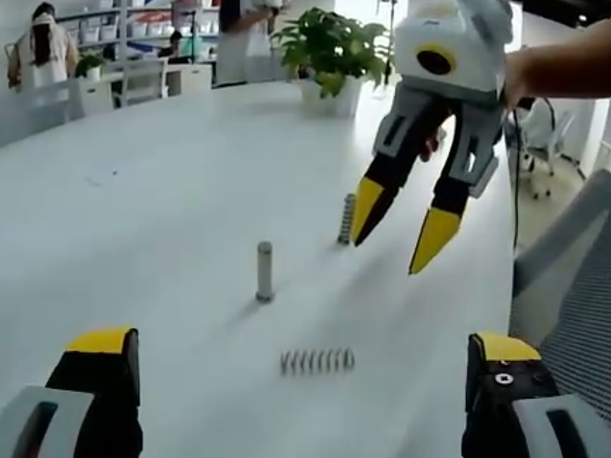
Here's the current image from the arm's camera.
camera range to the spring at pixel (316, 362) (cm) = 20.4
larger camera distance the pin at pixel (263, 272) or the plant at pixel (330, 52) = plant
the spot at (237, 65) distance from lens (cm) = 129.7
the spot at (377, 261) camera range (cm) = 30.4
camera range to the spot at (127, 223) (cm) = 32.3
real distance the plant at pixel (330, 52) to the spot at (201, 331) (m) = 0.753
